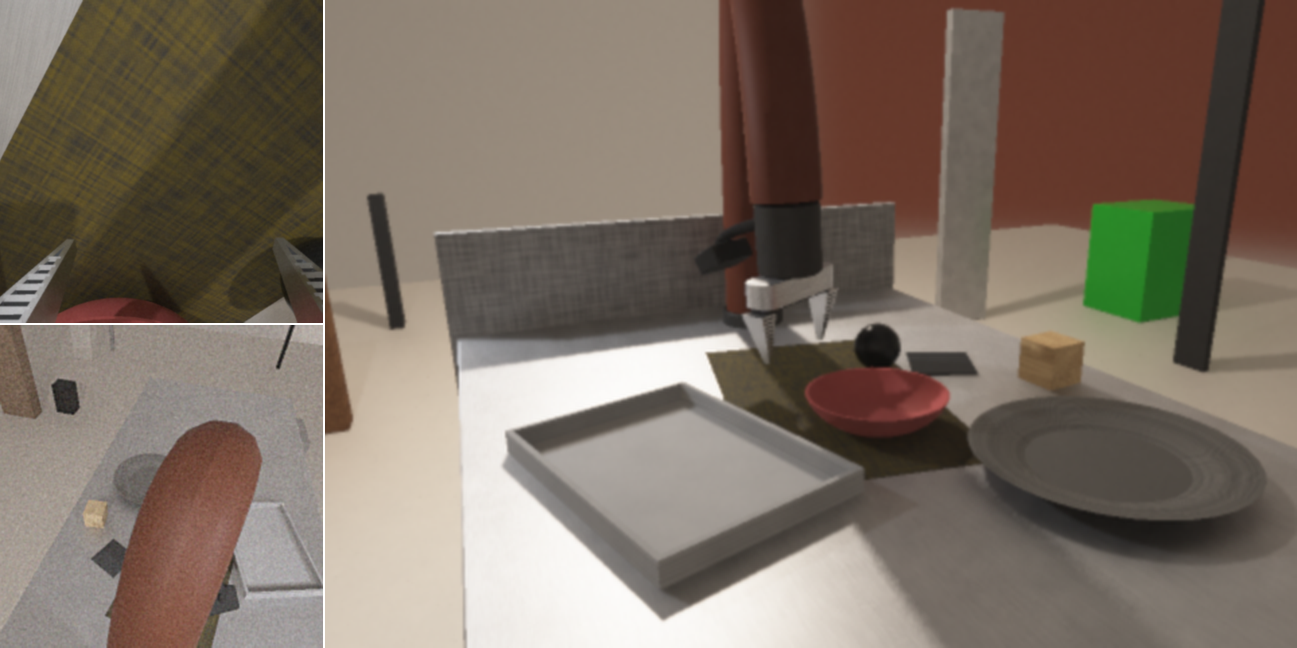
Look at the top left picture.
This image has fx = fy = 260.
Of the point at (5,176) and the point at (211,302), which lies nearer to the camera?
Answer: The point at (5,176)
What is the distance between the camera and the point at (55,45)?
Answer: Roughly 116mm
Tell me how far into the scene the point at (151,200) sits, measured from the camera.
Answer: Roughly 159mm
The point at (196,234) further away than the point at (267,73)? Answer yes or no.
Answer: Yes
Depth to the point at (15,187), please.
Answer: Roughly 154mm
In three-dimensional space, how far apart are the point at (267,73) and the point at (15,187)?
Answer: Roughly 148mm
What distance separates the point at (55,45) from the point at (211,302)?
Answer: Roughly 208mm
